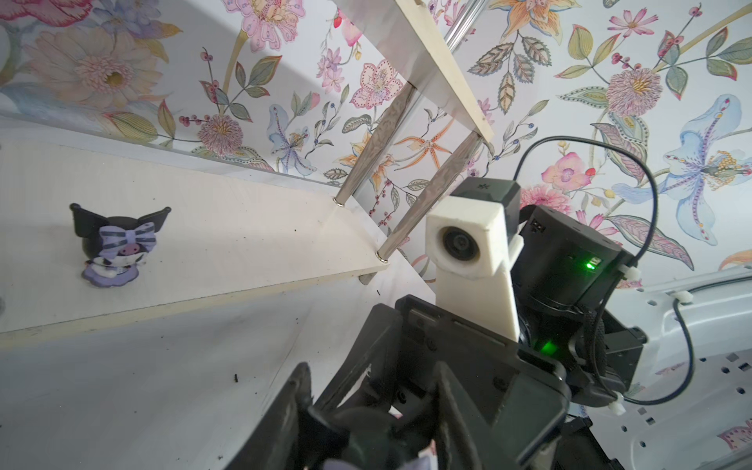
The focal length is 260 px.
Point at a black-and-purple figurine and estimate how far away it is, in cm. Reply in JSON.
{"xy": [118, 243], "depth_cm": 17.9}
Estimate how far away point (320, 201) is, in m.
0.541
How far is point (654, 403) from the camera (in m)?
0.298
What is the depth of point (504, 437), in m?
0.104
